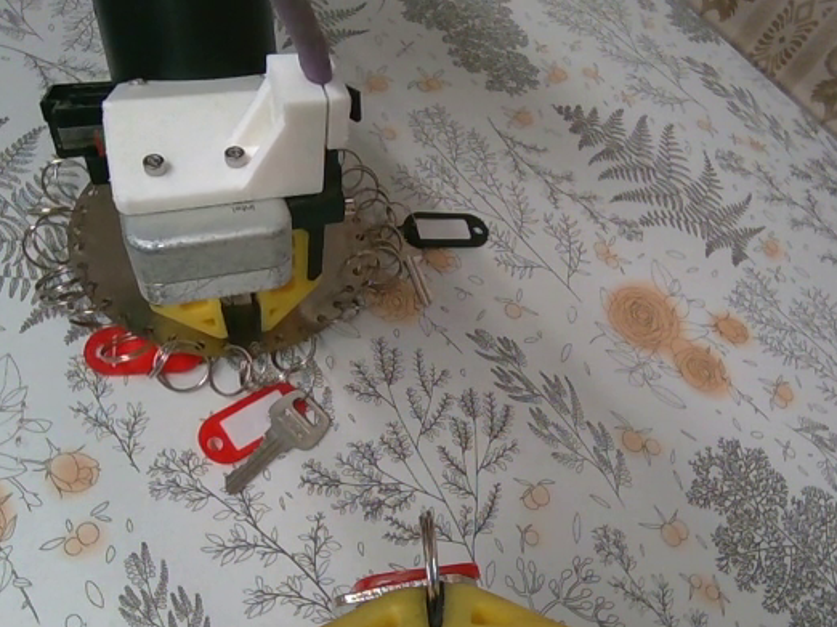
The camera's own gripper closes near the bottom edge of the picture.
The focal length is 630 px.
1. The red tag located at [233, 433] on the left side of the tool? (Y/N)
Y
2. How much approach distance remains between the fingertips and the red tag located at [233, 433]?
about 164 mm
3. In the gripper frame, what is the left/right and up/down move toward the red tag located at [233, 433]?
left 82 mm, down 62 mm
